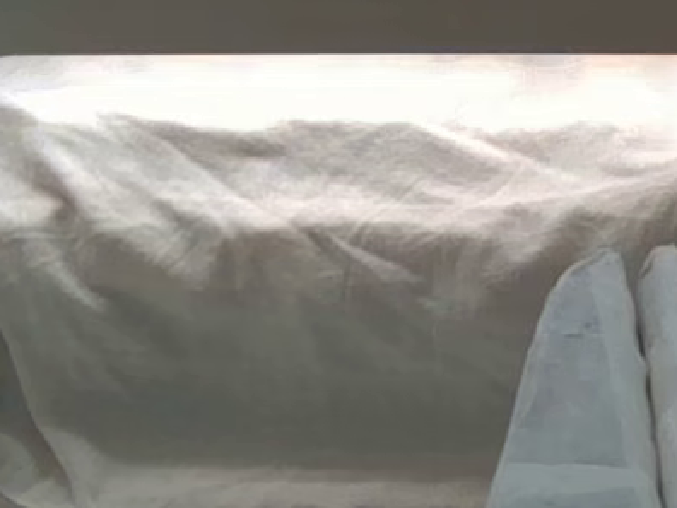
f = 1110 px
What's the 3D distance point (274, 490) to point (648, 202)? 364 millimeters
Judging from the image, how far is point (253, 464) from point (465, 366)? 190 millimeters
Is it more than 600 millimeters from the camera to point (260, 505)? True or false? true
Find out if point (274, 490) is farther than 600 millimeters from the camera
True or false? true
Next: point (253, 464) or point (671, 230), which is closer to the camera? point (671, 230)
